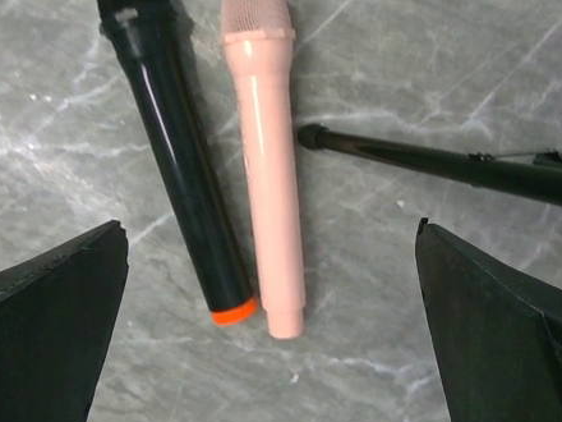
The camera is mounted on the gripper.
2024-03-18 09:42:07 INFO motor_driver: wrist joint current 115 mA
Q1. What's the range from the camera to the spot at pixel (155, 402)?
A1. approximately 39.6 centimeters

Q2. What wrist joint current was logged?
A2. The logged wrist joint current was 115 mA.

Q3. Kindly provide the distance between the spot at pixel (206, 274) and the black microphone @ (178, 150).
A3. approximately 8.6 centimeters

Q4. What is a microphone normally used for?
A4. It is used to pick up a voice or other sound so it can be amplified or recorded.

Q5. What is the depth value of the pink microphone @ (267, 161)?
A5. approximately 32.2 centimeters

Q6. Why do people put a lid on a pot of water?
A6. A lid keeps the heat in, so the water boils faster.

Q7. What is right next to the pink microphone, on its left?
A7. The black microphone is right next to it on the left.

Q8. Range to the black microphone @ (178, 150)?
A8. approximately 32.2 centimeters

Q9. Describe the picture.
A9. A black microphone with an orange end, a pink microphone and a thin black rod-like object lie on a grey marbled surface between two dark gripper fingers.

